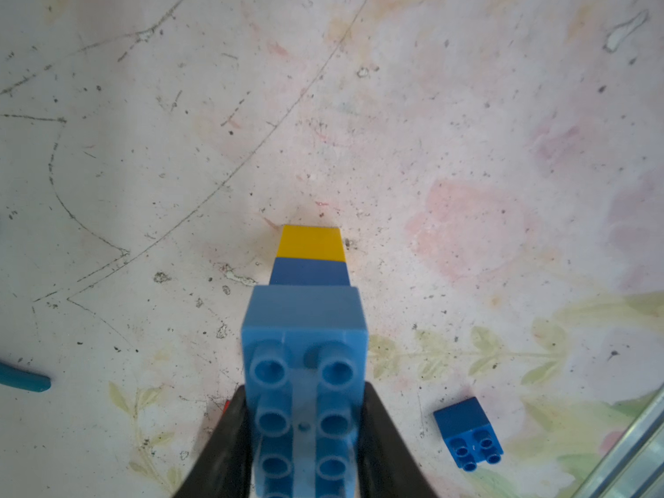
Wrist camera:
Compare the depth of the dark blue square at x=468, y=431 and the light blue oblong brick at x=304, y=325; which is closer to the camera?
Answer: The light blue oblong brick is closer.
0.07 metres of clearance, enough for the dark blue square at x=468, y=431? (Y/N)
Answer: Y.
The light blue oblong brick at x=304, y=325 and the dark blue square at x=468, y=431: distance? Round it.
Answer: It comes to 19 centimetres.
